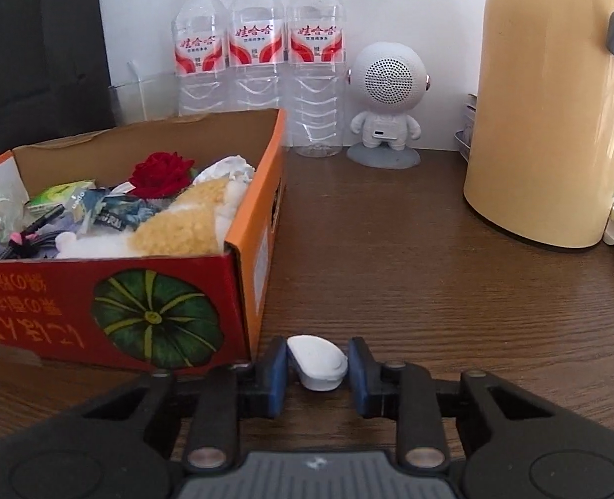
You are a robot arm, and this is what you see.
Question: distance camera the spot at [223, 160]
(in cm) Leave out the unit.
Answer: 29.4

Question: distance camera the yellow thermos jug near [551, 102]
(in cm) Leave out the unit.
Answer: 19.9

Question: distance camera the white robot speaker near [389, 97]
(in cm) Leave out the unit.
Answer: 34.4

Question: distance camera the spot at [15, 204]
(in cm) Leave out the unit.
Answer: 26.0

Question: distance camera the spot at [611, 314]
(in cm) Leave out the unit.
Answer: 17.9

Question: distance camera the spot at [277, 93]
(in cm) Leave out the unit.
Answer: 36.7

